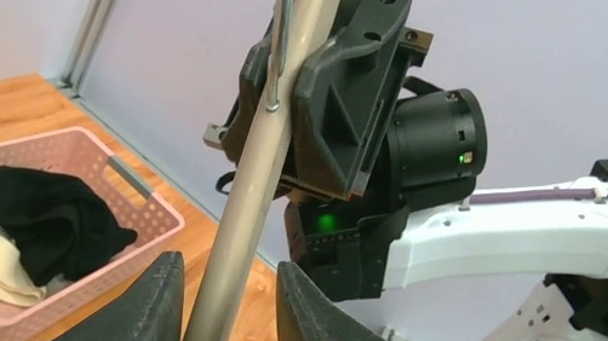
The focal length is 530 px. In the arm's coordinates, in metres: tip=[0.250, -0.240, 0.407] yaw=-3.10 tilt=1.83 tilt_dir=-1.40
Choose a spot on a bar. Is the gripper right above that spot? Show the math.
Bar: pixel (247, 188)
Spot straight below the gripper: (233, 269)
Gap right in the picture ≈ -0.004 m
Gap up in the picture ≈ 0.015 m
Picture right, in the arm's axes = (cos(yaw), sin(yaw)) = (cos(-3.10), sin(-3.10)) = (-0.999, -0.042)
Picture up, in the arm's axes = (-sin(yaw), cos(yaw)) = (0.042, -0.999)
Move = gap right · picture right + gap up · picture up = -0.004 · (-0.999, -0.042) + 0.015 · (0.042, -0.999) = (0.005, -0.015) m
New position = tip + move = (0.250, -0.240) + (0.005, -0.015) = (0.255, -0.255) m
Distance to move = √(0.005² + (-0.015)²) = 0.016 m
Lined up (within 0.02 m)? 0.016 < 0.02, so yes
